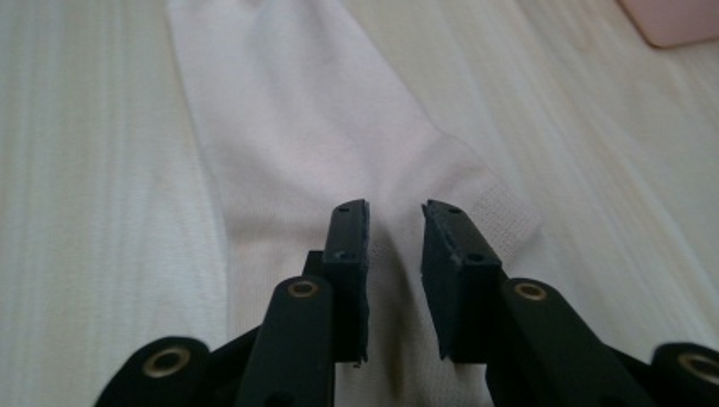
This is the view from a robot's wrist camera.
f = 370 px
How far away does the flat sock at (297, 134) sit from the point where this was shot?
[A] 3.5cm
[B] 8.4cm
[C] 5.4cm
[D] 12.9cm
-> [D] 12.9cm
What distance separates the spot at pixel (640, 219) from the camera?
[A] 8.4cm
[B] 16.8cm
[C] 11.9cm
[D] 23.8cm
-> [C] 11.9cm
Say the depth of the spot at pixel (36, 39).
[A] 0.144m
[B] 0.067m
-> [A] 0.144m
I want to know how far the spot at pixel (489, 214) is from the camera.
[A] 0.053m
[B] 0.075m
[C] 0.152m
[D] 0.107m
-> [D] 0.107m
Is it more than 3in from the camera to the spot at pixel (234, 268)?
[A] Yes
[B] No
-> [A] Yes
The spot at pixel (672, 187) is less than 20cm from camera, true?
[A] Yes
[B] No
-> [A] Yes
